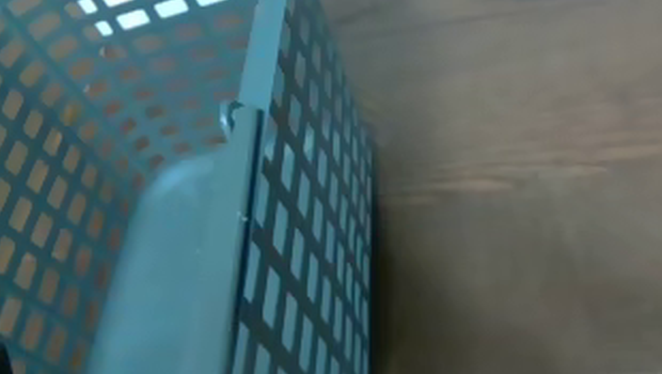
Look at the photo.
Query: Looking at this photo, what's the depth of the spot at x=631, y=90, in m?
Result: 0.554 m.
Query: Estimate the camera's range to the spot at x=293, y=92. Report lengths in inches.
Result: 14.3 in.
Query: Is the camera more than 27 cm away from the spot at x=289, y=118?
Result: Yes.
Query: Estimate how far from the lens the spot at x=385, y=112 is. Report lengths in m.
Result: 0.647 m.
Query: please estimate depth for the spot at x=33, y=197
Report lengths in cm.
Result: 54.4 cm.
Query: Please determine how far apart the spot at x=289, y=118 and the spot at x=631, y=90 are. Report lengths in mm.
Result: 337 mm.
